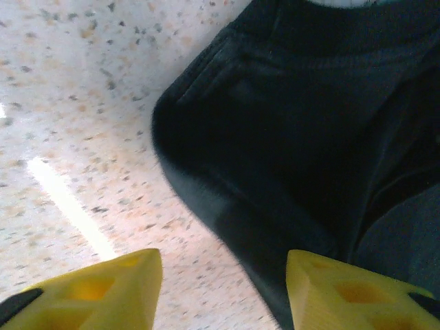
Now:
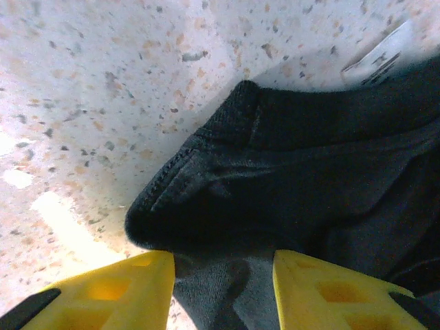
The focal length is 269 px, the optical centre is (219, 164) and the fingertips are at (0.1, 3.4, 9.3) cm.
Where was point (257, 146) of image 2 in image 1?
[276, 42]
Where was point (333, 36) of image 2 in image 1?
out of view
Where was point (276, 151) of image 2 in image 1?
[291, 50]
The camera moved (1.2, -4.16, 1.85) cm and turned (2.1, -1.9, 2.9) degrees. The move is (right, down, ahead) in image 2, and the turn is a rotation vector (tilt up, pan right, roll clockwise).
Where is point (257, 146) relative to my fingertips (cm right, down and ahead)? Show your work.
Same point in image 1: (276, 42)
Lens distortion: small
Corrected for the turn = (276, 42) rotated by (-2.1, 1.9, -2.9) degrees = (278, 50)
Disparity in y = 50 - 146 = -96 px
Pixels from centre = 50 - 164 = -114 px
Depth = (focal length · move down - pixels from centre · move ahead) / disparity = (269 · (-4.16) - (-114) · 1.85) / (-96) = (-1119.04 - (-210.9)) / (-96) = -908.14 / (-96) = 9.5 cm
Right of the camera = (x - centre x) · depth / focal length = (257 - 219) · 9.5 / 269 = 1.3 cm
Down from the camera = (y - centre y) · depth / focal length = (146 - 164) · 9.5 / 269 = -0.6 cm
Offset = (right, down, depth) - fingertips = (1.3, -0.6, 9.5) - (0.1, 3.4, 9.3) = (1.2, -4.0, 0.2) cm
Is that point where the fingertips would close? no
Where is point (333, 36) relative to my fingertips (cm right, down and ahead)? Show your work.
Same point in image 1: out of view, so can't triangulate
Depth ≈ 9.1 cm
Right of the camera = (x - centre x) · depth / focal length = (333 - 219) · 9.1 / 269 = 3.9 cm
Down from the camera = (y - centre y) · depth / focal length = (36 - 164) · 9.1 / 269 = -4.3 cm
Offset = (right, down, depth) - fingertips = (3.9, -4.3, 9.1) - (0.1, 3.4, 9.3) = (3.8, -7.7, -0.2) cm
Is that point where the fingertips would close? no
